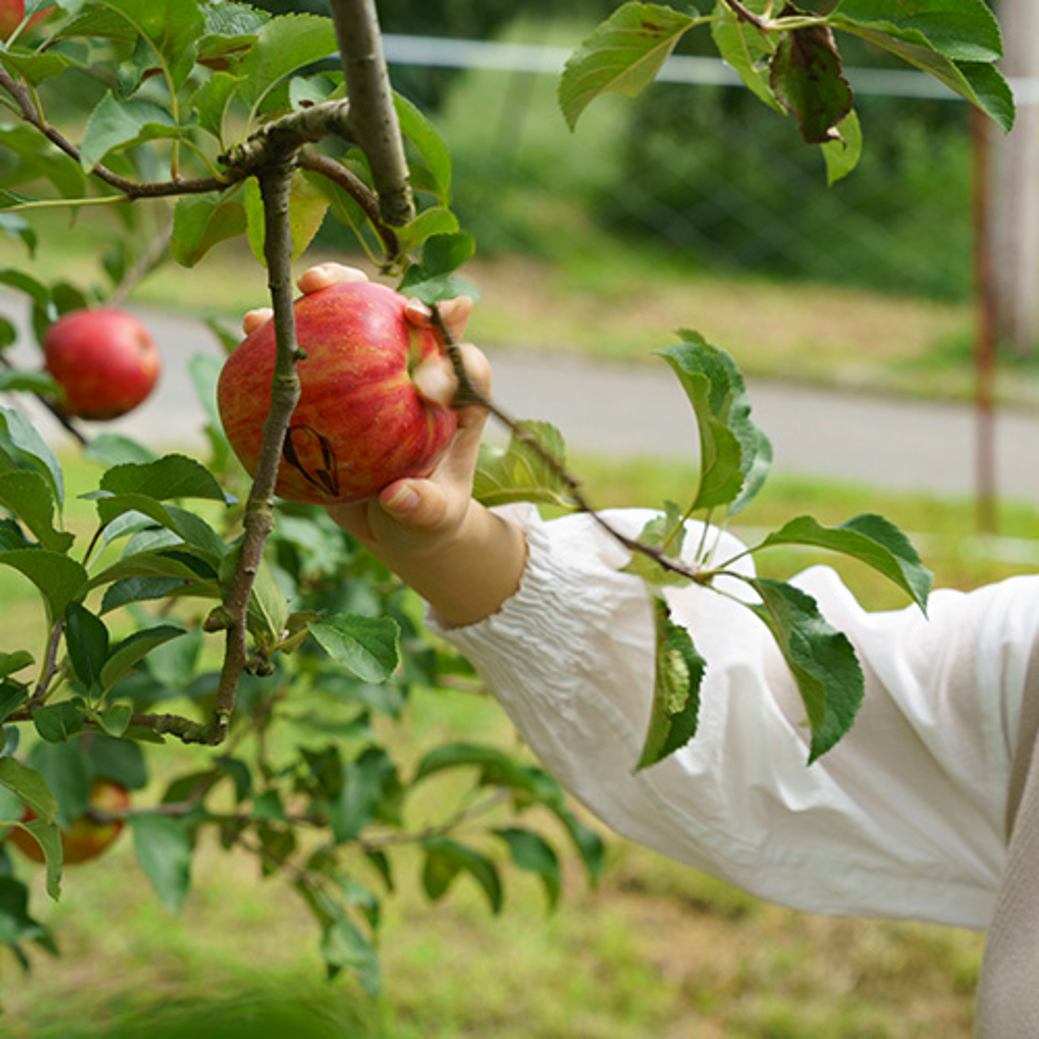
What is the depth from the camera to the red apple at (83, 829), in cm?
117.1
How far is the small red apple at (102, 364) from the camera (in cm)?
125.1
